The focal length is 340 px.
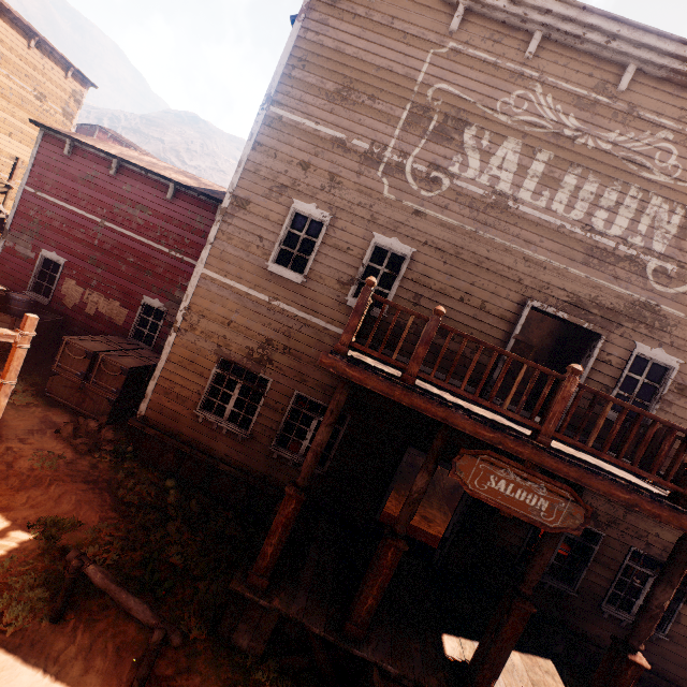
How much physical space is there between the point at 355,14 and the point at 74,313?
12.0 meters

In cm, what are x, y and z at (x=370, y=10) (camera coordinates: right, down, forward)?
(60, -734, 757)

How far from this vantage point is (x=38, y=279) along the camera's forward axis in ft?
38.8

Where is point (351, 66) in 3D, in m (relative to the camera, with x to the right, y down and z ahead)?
(0.18, -6.16, 7.63)

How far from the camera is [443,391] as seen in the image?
5.91m

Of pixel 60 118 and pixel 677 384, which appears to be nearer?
pixel 677 384

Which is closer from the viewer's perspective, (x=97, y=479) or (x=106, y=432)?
(x=97, y=479)

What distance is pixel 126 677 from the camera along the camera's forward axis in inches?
173

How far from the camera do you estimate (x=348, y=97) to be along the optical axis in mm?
7660

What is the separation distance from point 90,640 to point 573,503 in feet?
21.7

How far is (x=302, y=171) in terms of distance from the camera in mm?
7812

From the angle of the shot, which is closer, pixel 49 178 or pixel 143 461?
pixel 143 461

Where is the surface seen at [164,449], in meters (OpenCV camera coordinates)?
(-4.41, 2.61, 8.48)

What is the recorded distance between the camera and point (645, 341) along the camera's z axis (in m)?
7.22

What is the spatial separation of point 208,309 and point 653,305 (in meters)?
9.72

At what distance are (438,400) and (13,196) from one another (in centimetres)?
2251

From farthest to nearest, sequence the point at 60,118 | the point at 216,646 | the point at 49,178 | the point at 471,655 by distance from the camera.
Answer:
the point at 60,118 > the point at 49,178 > the point at 471,655 > the point at 216,646

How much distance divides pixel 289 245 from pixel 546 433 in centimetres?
755

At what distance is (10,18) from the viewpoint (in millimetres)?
13922

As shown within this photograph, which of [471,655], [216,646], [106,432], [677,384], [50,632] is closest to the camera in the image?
[50,632]

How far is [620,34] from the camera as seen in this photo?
6.81m

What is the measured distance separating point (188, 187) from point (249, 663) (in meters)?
11.8

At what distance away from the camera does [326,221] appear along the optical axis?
7.76 m
